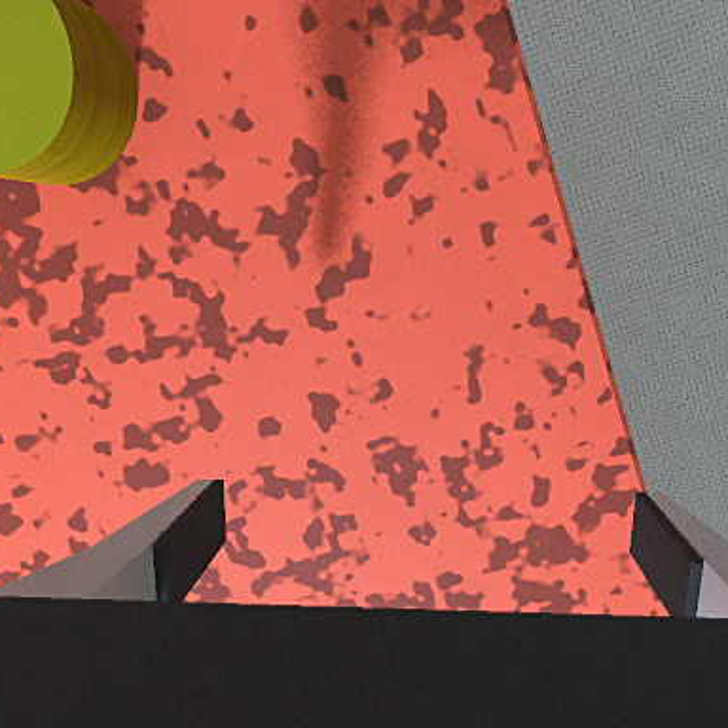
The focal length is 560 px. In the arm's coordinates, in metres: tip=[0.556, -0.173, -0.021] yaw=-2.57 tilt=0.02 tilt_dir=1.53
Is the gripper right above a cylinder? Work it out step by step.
Cylinder: pixel (35, 90)
Where the gripper would land: (433, 431)
Gap right in the picture ≈ -0.093 m
Gap up in the picture ≈ 0.088 m
Picture right, in the arm's axes = (cos(yaw), sin(yaw)) = (cos(-2.57), sin(-2.57)) = (-0.841, -0.541)
Picture up, in the arm's axes = (-sin(yaw), cos(yaw)) = (0.541, -0.841)
Move = gap right × picture right + gap up × picture up = -0.093 × (-0.841, -0.541) + 0.088 × (0.541, -0.841) = (0.126, -0.024) m
New position = tip + move = (0.556, -0.173) + (0.126, -0.024) = (0.682, -0.197) m
Length of the move = √(0.126² + (-0.024)²) = 0.128 m
Lined up (within 0.02 m)? 0.128 ≥ 0.02, so no
